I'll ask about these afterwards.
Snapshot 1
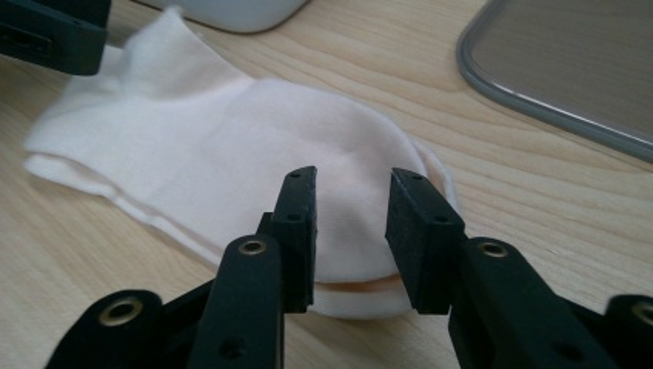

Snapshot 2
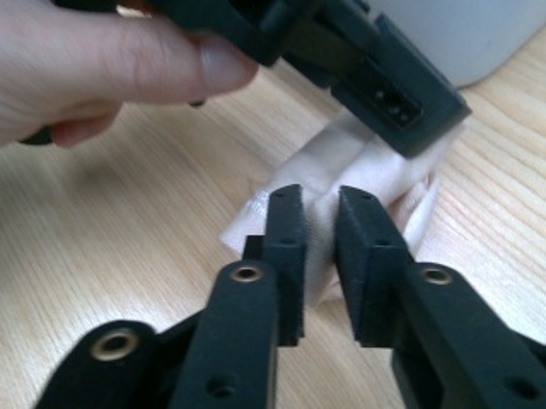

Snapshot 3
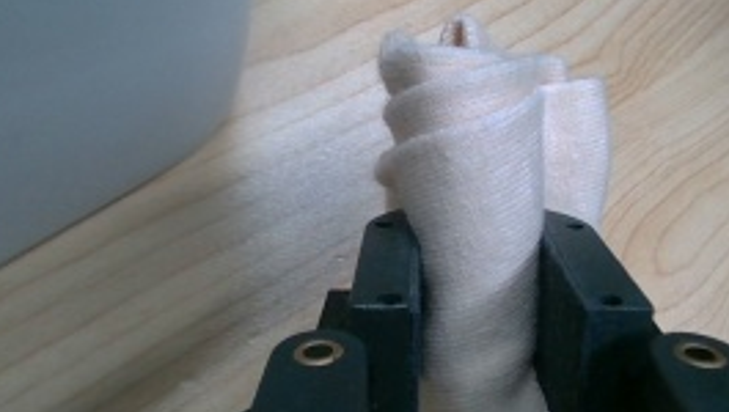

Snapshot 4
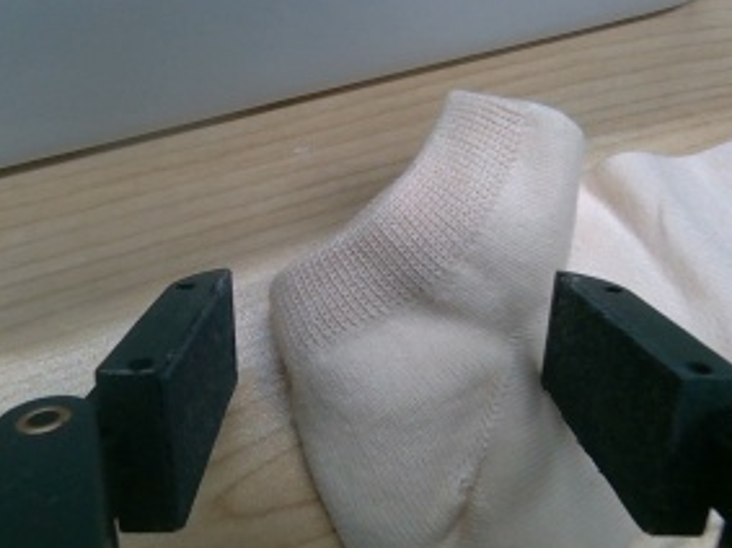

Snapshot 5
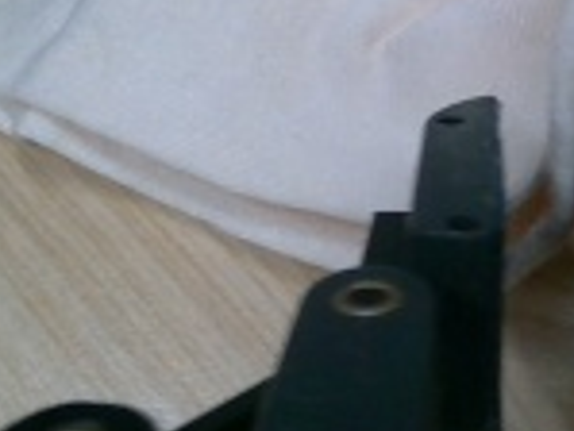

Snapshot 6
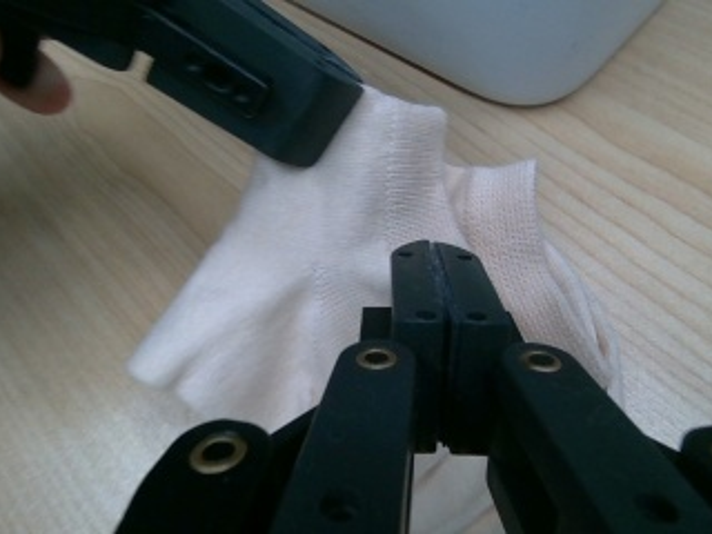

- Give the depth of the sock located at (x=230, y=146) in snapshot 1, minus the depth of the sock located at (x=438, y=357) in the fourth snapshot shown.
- 0.038 m
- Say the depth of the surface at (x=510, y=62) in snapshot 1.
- 0.168 m
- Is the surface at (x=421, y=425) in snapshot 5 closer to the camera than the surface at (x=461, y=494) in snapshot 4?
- yes
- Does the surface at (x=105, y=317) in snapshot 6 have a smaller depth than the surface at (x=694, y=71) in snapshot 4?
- yes
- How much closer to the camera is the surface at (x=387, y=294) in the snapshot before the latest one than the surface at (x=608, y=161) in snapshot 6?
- 0.088 m
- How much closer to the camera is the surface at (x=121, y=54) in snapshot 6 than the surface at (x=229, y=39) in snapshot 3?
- 0.029 m
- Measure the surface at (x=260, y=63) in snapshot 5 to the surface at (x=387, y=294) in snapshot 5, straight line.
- 0.071 m
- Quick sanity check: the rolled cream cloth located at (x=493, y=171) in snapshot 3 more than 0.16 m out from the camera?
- no
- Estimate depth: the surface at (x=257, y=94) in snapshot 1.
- 0.143 m
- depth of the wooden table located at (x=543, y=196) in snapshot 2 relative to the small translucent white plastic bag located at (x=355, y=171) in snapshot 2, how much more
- 0.025 m
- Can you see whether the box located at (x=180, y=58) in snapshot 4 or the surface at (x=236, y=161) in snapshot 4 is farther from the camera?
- the surface at (x=236, y=161) in snapshot 4
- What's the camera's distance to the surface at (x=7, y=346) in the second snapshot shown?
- 0.138 m
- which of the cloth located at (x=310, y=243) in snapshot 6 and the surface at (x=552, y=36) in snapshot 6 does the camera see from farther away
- the surface at (x=552, y=36) in snapshot 6
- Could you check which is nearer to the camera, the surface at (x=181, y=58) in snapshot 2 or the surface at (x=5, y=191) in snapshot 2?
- the surface at (x=181, y=58) in snapshot 2
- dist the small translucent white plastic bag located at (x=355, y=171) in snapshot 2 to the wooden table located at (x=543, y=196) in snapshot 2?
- 0.086 m
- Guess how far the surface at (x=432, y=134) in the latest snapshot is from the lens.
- 0.100 m
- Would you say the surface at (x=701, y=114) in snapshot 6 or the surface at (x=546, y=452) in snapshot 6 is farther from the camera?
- the surface at (x=701, y=114) in snapshot 6
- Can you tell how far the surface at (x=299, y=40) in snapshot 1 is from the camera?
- 0.193 m
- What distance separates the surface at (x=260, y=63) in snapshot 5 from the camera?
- 0.132 m
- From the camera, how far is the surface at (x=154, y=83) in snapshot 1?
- 0.157 m
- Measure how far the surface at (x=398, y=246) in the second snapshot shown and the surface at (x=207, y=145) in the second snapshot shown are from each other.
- 0.127 m
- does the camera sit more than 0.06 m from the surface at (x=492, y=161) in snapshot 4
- yes
